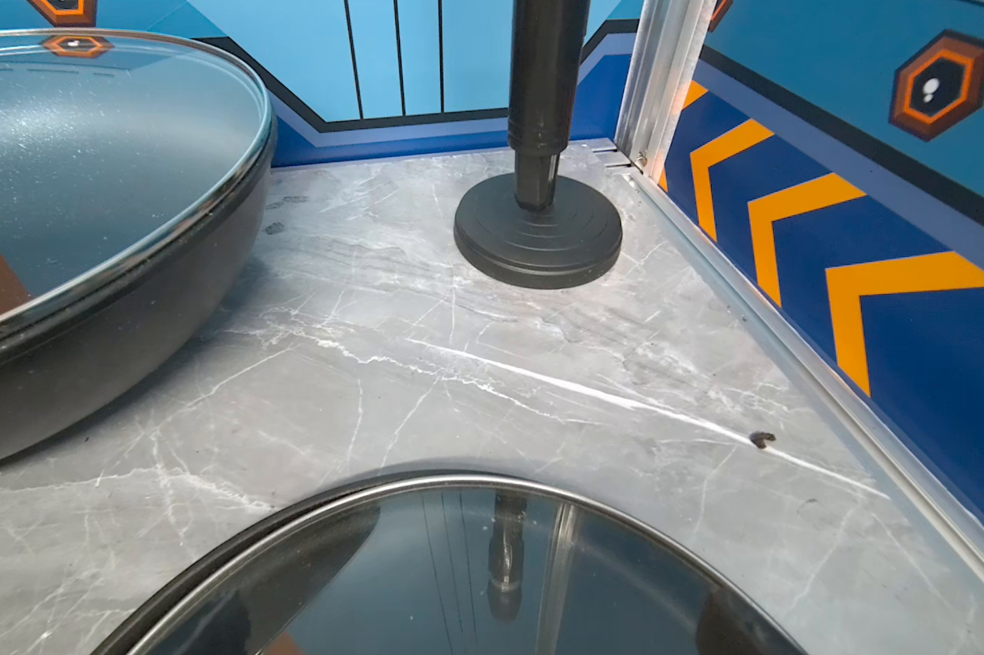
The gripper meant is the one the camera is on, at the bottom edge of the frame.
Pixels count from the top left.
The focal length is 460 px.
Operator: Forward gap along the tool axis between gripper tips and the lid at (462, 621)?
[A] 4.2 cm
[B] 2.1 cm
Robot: [A] 4.2 cm
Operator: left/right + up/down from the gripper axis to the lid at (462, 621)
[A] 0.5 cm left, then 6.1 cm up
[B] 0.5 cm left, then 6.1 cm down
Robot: [B] 0.5 cm left, then 6.1 cm down
